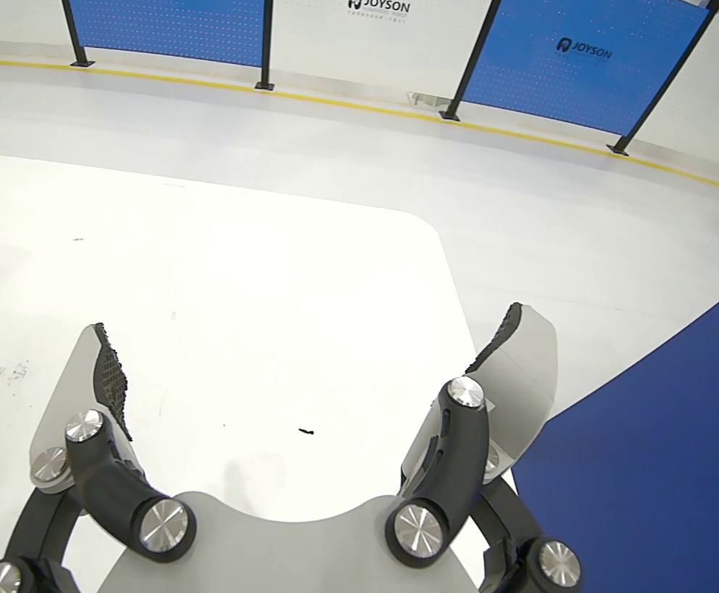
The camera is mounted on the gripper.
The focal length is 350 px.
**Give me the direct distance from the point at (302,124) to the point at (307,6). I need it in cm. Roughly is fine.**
approximately 79 cm

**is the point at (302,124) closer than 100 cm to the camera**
nope

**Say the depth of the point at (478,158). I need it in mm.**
approximately 2310 mm

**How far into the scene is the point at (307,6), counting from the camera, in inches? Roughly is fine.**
approximately 83 in

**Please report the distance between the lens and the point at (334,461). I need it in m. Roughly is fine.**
approximately 0.27 m

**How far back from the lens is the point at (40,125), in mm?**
approximately 1570 mm

